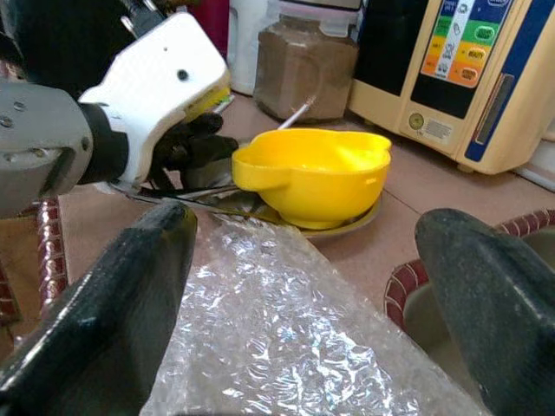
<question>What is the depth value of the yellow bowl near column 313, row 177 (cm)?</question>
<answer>22.3 cm</answer>
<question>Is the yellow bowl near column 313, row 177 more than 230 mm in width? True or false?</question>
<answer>false</answer>
